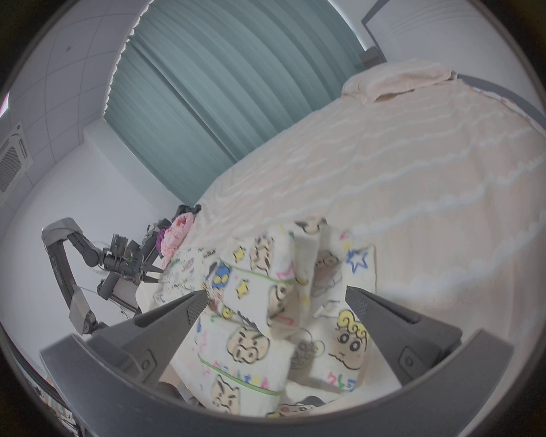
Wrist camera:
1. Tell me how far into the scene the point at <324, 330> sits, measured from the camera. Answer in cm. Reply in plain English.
Measured from the camera, the point at <324, 330> is 10.9 cm away.
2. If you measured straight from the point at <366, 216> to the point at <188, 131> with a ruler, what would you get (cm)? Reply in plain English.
The distance from the point at <366, 216> to the point at <188, 131> is 209.5 cm.
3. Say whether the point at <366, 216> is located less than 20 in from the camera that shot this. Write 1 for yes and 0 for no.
1
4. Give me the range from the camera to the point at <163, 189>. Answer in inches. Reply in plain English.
From where the picture was taken, the point at <163, 189> is about 87.5 in away.
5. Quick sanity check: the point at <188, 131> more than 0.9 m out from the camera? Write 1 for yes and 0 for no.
1
